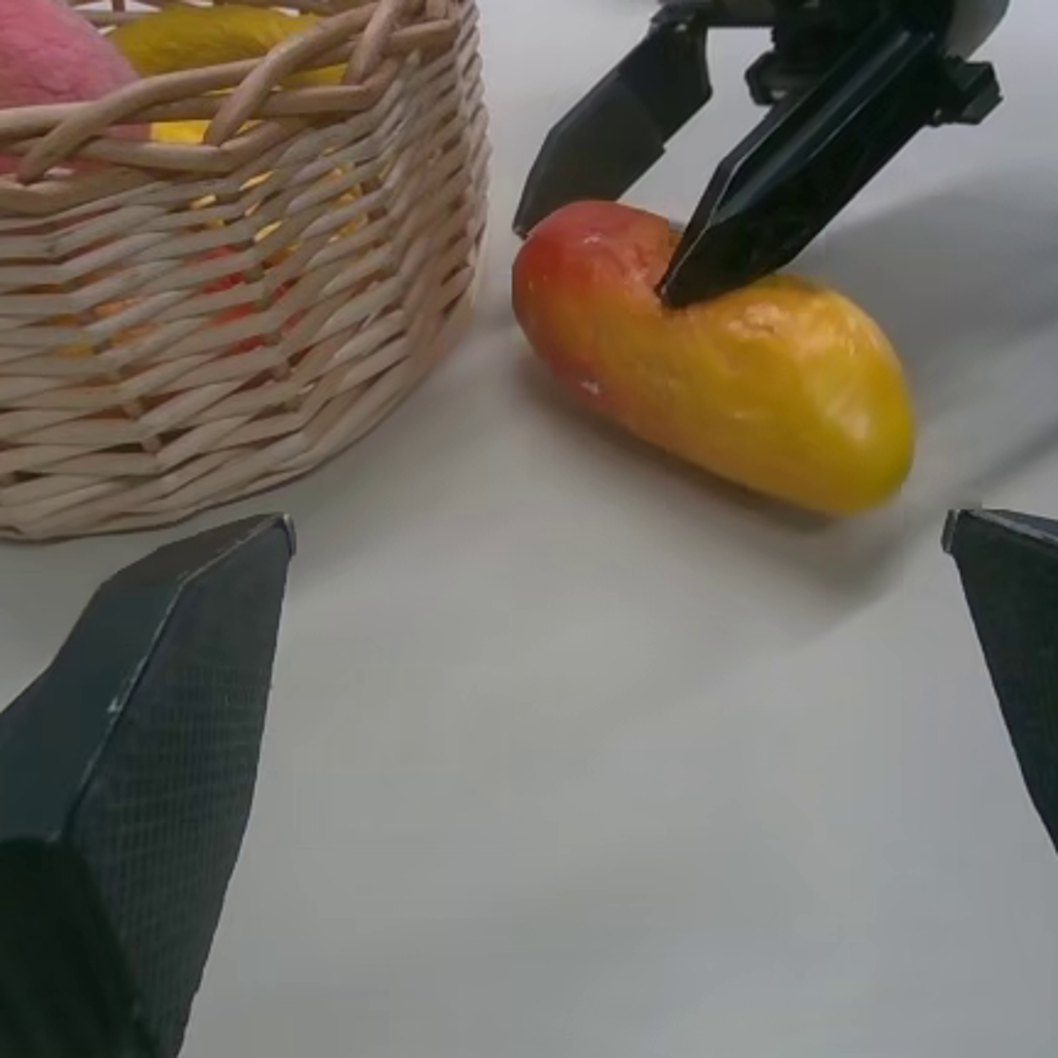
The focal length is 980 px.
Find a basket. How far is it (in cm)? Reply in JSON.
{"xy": [123, 334], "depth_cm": 19.8}
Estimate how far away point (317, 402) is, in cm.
23.6
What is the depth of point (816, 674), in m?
0.212
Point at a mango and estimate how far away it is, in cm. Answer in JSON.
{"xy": [770, 385], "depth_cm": 21.3}
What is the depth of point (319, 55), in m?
0.186
